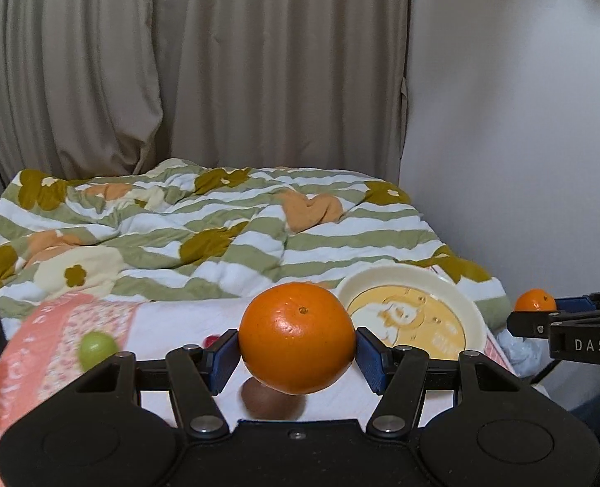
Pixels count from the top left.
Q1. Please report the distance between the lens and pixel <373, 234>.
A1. Roughly 36 in

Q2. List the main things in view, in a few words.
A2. Oranges, green fruit, plate, bed, curtains, black grippers

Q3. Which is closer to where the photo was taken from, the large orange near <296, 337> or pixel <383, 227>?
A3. The large orange near <296, 337>

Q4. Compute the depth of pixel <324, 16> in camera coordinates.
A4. Roughly 43 in

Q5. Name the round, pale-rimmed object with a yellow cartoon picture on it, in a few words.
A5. A plate or shallow bowl

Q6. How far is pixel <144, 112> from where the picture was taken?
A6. Roughly 43 in

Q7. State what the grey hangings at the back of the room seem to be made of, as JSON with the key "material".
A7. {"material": "fabric"}

